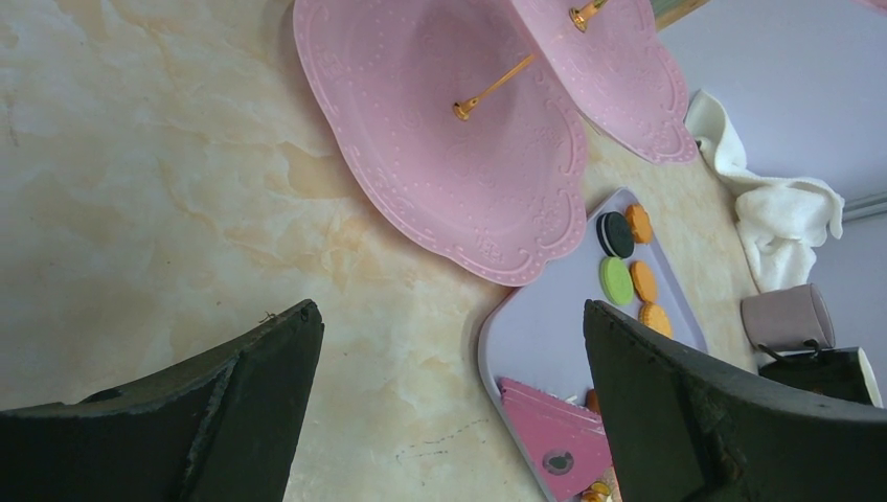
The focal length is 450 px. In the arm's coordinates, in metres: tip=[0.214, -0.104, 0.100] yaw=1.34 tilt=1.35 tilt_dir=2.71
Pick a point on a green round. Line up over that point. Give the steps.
Green round: pixel (617, 284)
Where the gripper would land: (320, 348)
Offset right in the picture ≈ 0.268 m
Offset up in the picture ≈ 0.090 m
Picture right, in the arm's axes = (cos(yaw), sin(yaw)) = (cos(1.34), sin(1.34)) = (0.229, 0.973)
Picture up, in the arm's axes = (-sin(yaw), cos(yaw)) = (-0.973, 0.229)
Move = offset right × picture right + offset up × picture up = 0.268 × (0.229, 0.973) + 0.090 × (-0.973, 0.229) = (-0.026, 0.281) m
Target = tip + move = (0.214, -0.104) + (-0.026, 0.281) = (0.188, 0.177) m
Length of the move = √((-0.026)² + 0.281²) = 0.282 m
Already lined up (within 0.02 m)? 0.282 ≥ 0.02, so no
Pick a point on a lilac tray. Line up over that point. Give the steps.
Lilac tray: pixel (530, 344)
Where the gripper would land: (320, 348)
Offset right in the picture ≈ 0.150 m
Offset up in the picture ≈ 0.022 m
Picture right, in the arm's axes = (cos(yaw), sin(yaw)) = (cos(1.34), sin(1.34)) = (0.229, 0.973)
Picture up, in the arm's axes = (-sin(yaw), cos(yaw)) = (-0.973, 0.229)
Move = offset right × picture right + offset up × picture up = 0.150 × (0.229, 0.973) + 0.022 × (-0.973, 0.229) = (0.013, 0.151) m
Target = tip + move = (0.214, -0.104) + (0.013, 0.151) = (0.227, 0.047) m
Length of the move = √(0.013² + 0.151²) = 0.152 m
Already lined up (within 0.02 m)? 0.152 ≥ 0.02, so no
